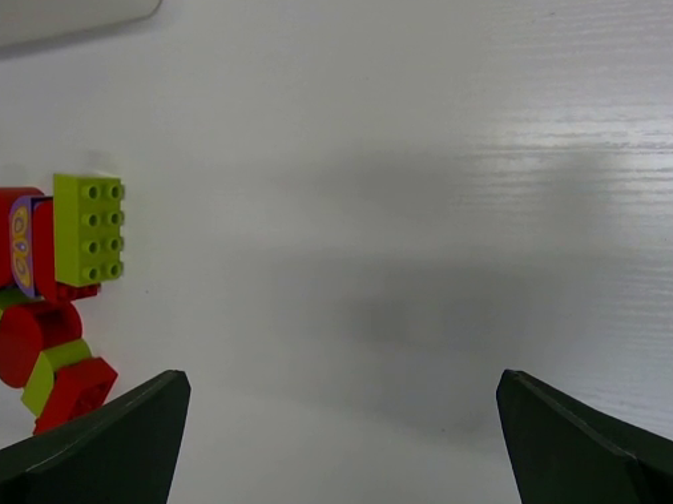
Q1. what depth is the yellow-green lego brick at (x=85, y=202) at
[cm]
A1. roughly 29.7 cm

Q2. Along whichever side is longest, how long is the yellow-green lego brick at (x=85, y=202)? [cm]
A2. roughly 6.1 cm

